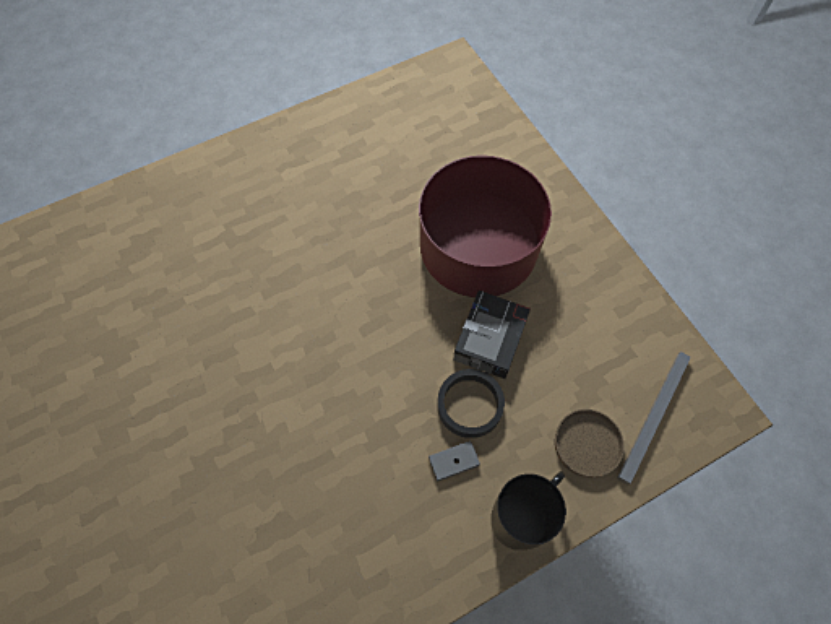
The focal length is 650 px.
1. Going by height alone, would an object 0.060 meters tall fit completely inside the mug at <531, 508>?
Yes
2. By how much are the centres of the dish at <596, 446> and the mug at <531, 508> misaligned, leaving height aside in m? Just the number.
0.144
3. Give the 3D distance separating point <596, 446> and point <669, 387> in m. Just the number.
0.138
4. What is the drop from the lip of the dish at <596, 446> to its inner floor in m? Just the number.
0.014
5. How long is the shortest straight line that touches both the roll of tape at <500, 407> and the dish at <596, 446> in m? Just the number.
0.077
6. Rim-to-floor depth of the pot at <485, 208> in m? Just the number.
0.094
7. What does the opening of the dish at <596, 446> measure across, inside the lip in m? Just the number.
0.090
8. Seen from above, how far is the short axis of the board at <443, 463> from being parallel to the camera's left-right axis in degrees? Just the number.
70
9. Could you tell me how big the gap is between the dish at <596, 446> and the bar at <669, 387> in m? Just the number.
0.008
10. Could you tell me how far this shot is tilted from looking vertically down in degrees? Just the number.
25
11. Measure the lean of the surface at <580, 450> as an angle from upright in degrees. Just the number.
90
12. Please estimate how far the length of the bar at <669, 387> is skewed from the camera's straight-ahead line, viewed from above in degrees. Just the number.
32
